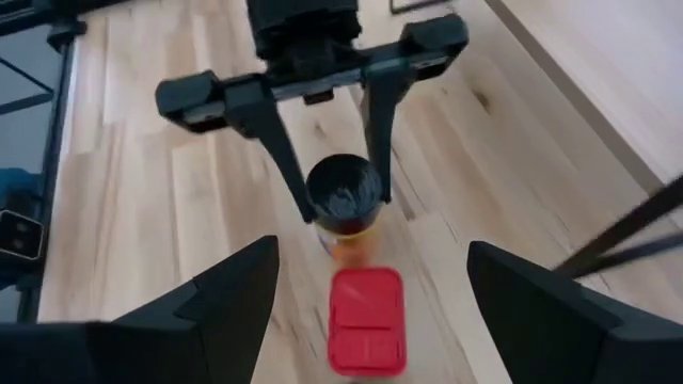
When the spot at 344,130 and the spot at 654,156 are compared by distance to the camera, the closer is the spot at 654,156.
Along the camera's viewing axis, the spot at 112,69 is 49.2 cm out.
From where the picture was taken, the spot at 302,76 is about 20.3 cm away.
